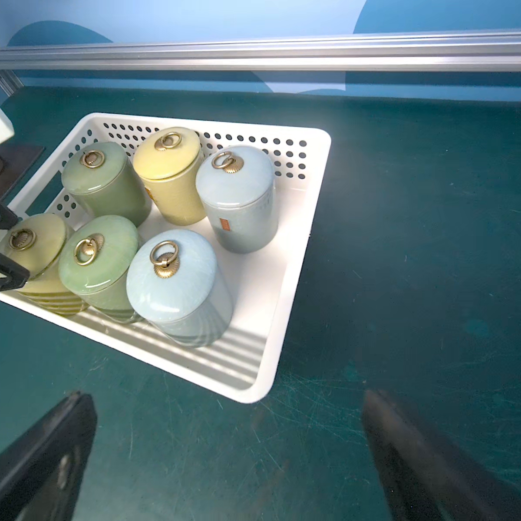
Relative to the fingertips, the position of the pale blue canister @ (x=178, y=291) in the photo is higher.
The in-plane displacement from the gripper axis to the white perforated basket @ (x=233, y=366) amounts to 0.9 cm to the right and 13.5 cm down.
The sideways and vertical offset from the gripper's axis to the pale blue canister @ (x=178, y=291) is 3.7 cm to the left and 4.5 cm down.
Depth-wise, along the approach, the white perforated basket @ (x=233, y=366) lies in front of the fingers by 14.7 cm.
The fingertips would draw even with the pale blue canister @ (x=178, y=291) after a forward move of 13.4 cm.
